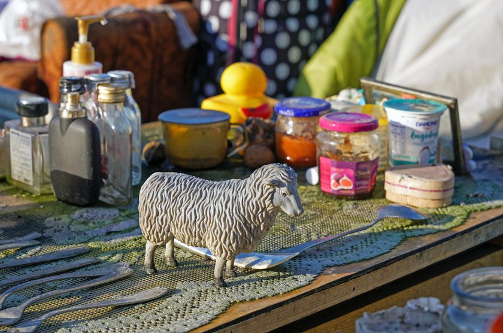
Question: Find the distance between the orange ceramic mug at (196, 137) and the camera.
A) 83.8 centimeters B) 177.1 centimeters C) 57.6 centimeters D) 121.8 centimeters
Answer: D

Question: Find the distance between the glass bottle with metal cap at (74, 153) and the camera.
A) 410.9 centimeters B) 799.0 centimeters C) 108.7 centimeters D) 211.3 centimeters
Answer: C

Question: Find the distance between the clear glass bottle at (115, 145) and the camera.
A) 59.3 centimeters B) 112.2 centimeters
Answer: B

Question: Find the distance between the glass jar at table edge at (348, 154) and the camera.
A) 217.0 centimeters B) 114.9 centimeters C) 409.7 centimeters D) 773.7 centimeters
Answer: B

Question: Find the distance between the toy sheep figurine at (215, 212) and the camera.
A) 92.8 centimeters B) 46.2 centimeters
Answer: A

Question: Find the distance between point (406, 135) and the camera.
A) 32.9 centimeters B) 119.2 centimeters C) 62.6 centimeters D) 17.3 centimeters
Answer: B

